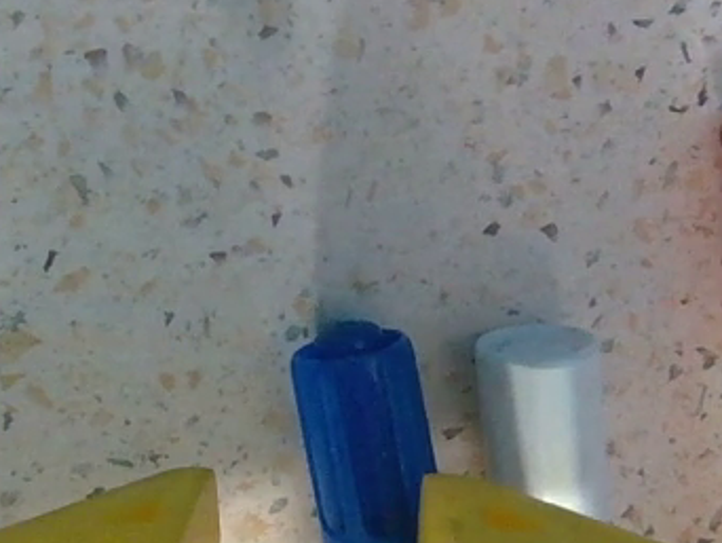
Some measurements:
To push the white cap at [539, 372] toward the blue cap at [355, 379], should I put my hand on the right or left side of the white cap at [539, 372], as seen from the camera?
right
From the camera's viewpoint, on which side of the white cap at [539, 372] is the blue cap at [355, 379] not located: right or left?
right
